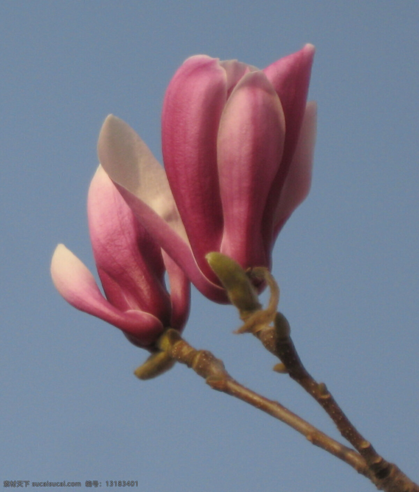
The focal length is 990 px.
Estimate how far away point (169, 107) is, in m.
0.34
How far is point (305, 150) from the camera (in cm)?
36.0
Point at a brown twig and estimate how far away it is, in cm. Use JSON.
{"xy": [251, 397], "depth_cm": 33.2}
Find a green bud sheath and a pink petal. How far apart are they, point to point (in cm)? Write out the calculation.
Green bud sheath: pixel (234, 282), depth ≈ 32.7 cm
Pink petal: pixel (195, 149), depth ≈ 33.4 cm
Offset in the image plane ≈ 4.6 cm
Depth offset = 33.4 - 32.7 = 0.7 cm
Total distance = √(offset in the image plane² + depth offset²) = √(4.6² + 0.7²) = 4.7 cm
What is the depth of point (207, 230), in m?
0.34
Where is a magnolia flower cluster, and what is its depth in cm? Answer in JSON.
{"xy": [194, 192], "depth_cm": 34.0}
